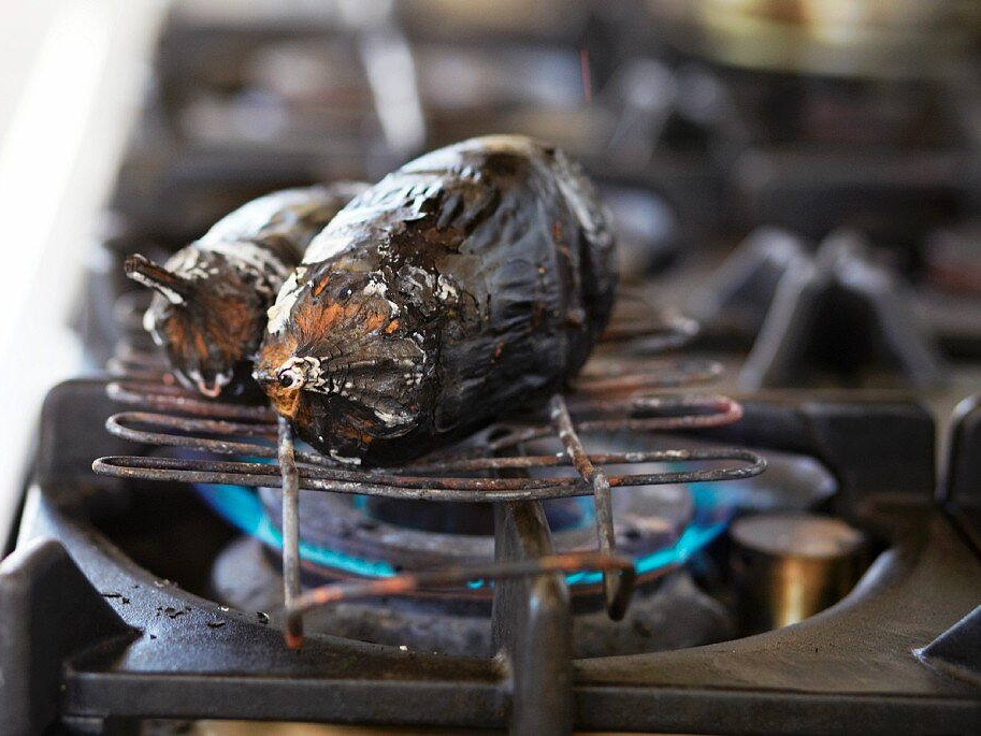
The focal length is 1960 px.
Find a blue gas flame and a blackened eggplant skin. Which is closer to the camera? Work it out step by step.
Blue gas flame: at (658, 560), depth ≈ 56.6 cm
Blackened eggplant skin: at (442, 302), depth ≈ 49.9 cm
Compare the depths: 49.9 < 56.6
Closer to the camera: blackened eggplant skin
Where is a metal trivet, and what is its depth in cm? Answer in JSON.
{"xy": [457, 465], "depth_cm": 51.0}
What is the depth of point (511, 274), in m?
0.513
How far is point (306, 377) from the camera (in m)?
0.486
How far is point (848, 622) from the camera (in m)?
0.517
